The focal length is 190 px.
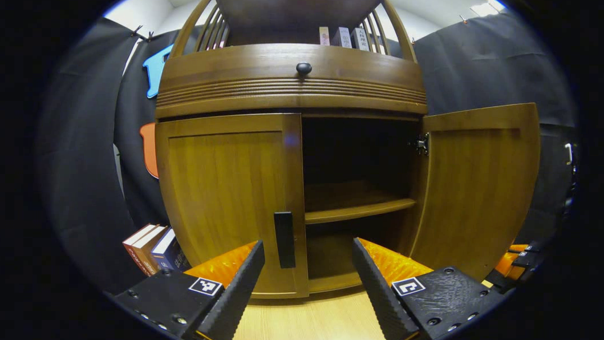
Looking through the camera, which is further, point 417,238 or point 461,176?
point 417,238

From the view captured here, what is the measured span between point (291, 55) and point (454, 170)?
37.6 cm

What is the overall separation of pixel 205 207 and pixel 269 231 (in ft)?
0.423

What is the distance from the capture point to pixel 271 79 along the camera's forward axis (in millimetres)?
258

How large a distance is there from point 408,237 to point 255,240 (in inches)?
14.33

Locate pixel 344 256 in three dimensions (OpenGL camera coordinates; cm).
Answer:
(14.0, -34.0, -55.2)

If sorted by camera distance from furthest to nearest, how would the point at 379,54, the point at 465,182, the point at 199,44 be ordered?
the point at 199,44
the point at 379,54
the point at 465,182

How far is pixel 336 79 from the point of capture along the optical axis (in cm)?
27.1

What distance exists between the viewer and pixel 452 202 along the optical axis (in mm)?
253

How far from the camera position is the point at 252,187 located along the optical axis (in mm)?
296

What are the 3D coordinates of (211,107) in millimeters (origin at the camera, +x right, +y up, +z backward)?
(-144, 110, -248)

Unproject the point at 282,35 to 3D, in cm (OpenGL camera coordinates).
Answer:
(-9.4, 63.4, -56.0)

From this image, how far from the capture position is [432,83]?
28.81 inches

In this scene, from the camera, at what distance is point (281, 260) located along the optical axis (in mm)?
321

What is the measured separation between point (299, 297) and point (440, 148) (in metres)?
0.542

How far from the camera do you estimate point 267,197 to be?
30.3 cm

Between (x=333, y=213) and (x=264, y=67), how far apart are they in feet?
1.061

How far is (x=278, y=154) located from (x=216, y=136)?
0.106 m

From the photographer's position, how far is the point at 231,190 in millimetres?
292

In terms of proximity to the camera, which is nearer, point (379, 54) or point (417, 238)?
point (379, 54)

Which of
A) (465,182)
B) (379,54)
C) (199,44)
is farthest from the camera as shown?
(199,44)

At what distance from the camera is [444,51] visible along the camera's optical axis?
0.562 metres
